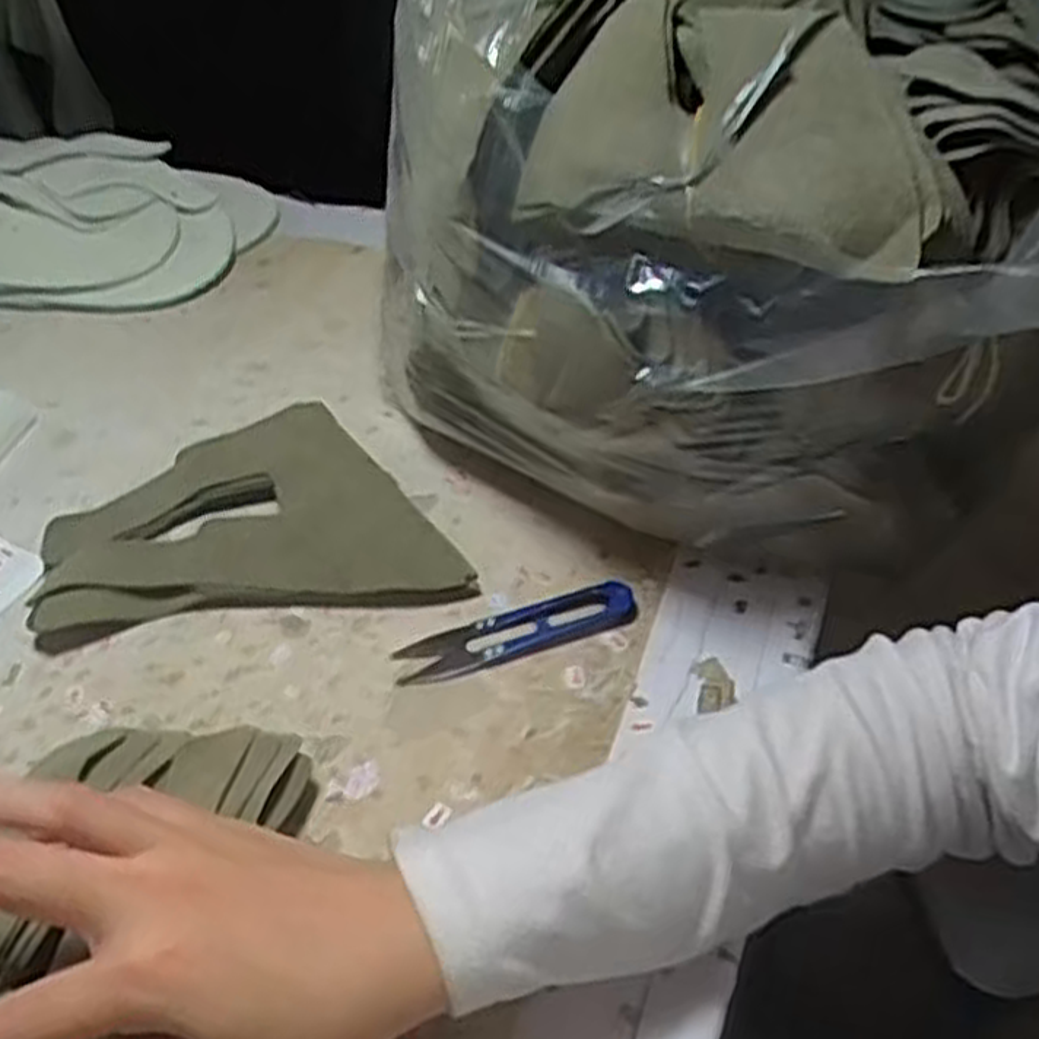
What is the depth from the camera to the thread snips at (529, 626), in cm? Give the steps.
Opposite edges: (398, 680), (638, 606)
True size across the line of sight ≈ 10.7 cm
Size in the image = √((638 - 398)² + (680 - 606)²) = 251 px
Focal length ≈ 1080 px
Distance from the camera = focal length × true size / size in the image = 1080 × 10.7 / 251 = 46.0 cm
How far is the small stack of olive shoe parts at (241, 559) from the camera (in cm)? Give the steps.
Opposite edges: (28, 627), (476, 571)
True size across the line of sight ≈ 21.5 cm
Size in the image = √((476 - 28)² + (627 - 571)²) = 451 px
Distance from the camera = focal length × true size / size in the image = 1080 × 21.5 / 451 = 51.5 cm
